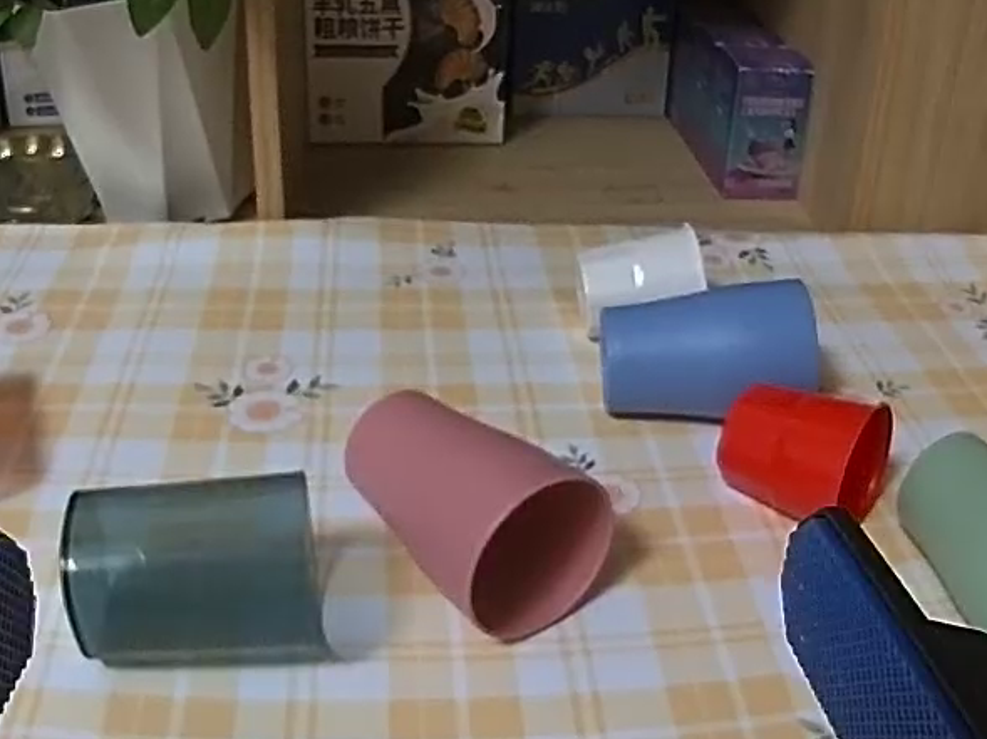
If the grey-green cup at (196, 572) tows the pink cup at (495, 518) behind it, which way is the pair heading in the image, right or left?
left

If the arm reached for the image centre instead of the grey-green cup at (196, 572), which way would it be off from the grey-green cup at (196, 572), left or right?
right

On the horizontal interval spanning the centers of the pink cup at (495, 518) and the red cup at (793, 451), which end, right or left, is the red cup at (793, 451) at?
right

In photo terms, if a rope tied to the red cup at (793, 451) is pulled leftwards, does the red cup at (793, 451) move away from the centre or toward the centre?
toward the centre

